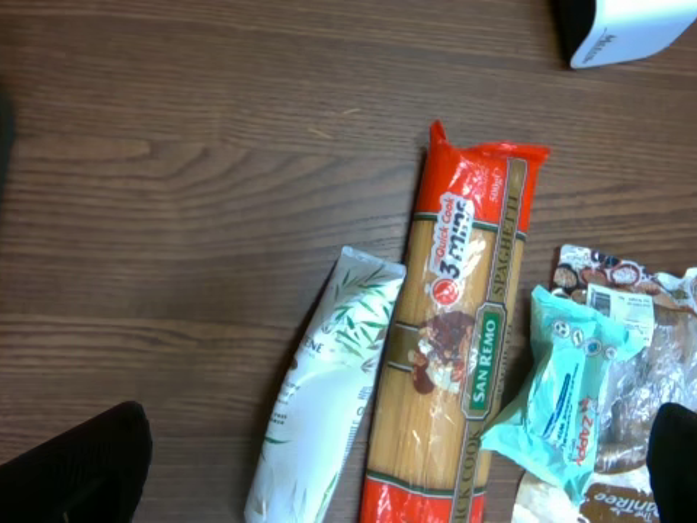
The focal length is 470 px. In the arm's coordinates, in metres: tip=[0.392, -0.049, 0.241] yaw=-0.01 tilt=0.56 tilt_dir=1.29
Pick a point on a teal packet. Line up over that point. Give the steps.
Teal packet: pixel (543, 430)
Going straight down, the gripper lands at: (337, 342)
Offset right in the picture ≈ 0.137 m
Offset up in the picture ≈ -0.058 m
Picture right, in the arm's axes = (cos(yaw), sin(yaw)) = (cos(-0.01), sin(-0.01)) = (1.000, -0.010)
Picture up, in the arm's axes = (-sin(yaw), cos(yaw)) = (0.010, 1.000)
Move = offset right × picture right + offset up × picture up = 0.137 × (1.000, -0.010) + (-0.058) × (0.010, 1.000) = (0.136, -0.059) m
New position = tip + move = (0.392, -0.049) + (0.136, -0.059) = (0.528, -0.108) m
Distance to move = √(0.136² + (-0.059)²) = 0.148 m
Already lined up (within 0.02 m)? 0.148 ≥ 0.02, so no
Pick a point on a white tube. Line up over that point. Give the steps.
White tube: pixel (327, 385)
Going straight down, the gripper lands at: (337, 342)
Offset right in the picture ≈ -0.006 m
Offset up in the picture ≈ -0.027 m
Picture right, in the arm's axes = (cos(yaw), sin(yaw)) = (cos(-0.01), sin(-0.01)) = (1.000, -0.010)
Picture up, in the arm's axes = (-sin(yaw), cos(yaw)) = (0.010, 1.000)
Move = offset right × picture right + offset up × picture up = -0.006 × (1.000, -0.010) + (-0.027) × (0.010, 1.000) = (-0.006, -0.027) m
New position = tip + move = (0.392, -0.049) + (-0.006, -0.027) = (0.386, -0.076) m
Distance to move = √((-0.006)² + (-0.027)²) = 0.028 m
Already lined up (within 0.02 m)? 0.028 ≥ 0.02, so no
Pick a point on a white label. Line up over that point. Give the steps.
White label: pixel (628, 307)
Going straight down, the gripper lands at: (337, 342)
Offset right in the picture ≈ 0.217 m
Offset up in the picture ≈ 0.024 m
Picture right, in the arm's axes = (cos(yaw), sin(yaw)) = (cos(-0.01), sin(-0.01)) = (1.000, -0.010)
Picture up, in the arm's axes = (-sin(yaw), cos(yaw)) = (0.010, 1.000)
Move = offset right × picture right + offset up × picture up = 0.217 × (1.000, -0.010) + 0.024 × (0.010, 1.000) = (0.217, 0.022) m
New position = tip + move = (0.392, -0.049) + (0.217, 0.022) = (0.609, -0.027) m
Distance to move = √(0.217² + 0.022²) = 0.218 m
Already lined up (within 0.02 m)? 0.218 ≥ 0.02, so no
